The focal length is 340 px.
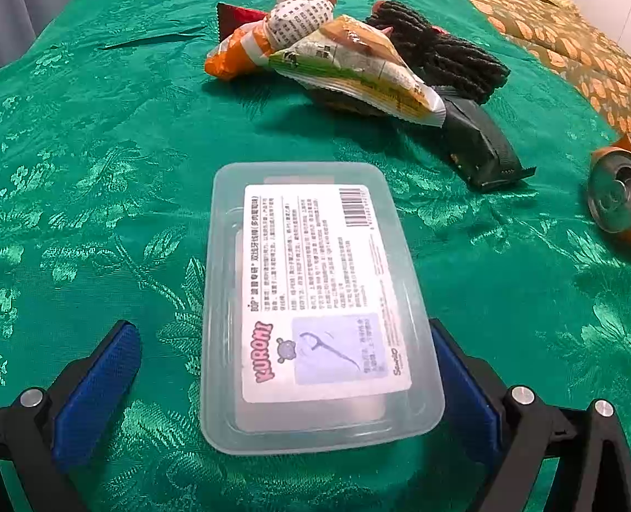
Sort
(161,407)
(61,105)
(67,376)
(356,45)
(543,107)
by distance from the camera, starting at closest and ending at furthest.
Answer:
(67,376) → (161,407) → (356,45) → (61,105) → (543,107)

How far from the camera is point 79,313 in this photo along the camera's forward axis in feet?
0.35

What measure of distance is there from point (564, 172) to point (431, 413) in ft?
0.69

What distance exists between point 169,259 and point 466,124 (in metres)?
0.16

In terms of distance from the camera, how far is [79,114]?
0.555ft

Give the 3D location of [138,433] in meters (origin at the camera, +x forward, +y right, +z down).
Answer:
(0.087, -0.055, 0.059)

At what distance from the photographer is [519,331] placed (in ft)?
0.39

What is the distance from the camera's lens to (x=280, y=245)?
9.2 centimetres

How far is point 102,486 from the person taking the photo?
0.243 ft

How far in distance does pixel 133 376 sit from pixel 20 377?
0.05 m

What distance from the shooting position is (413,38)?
0.619ft

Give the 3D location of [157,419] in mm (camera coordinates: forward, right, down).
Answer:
(91, -49, 54)

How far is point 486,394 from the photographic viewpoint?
73 millimetres

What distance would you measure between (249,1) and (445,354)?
39.4 centimetres

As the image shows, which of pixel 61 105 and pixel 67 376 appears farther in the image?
pixel 61 105

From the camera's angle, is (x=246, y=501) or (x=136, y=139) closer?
(x=246, y=501)

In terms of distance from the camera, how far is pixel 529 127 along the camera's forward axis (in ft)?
0.70

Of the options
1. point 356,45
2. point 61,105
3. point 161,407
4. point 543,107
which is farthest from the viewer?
point 543,107

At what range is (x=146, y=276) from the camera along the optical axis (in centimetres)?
11.7

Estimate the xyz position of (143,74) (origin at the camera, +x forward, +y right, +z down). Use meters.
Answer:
(0.197, -0.123, -0.132)

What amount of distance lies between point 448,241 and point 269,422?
0.11m

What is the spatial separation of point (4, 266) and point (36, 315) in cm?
3.8
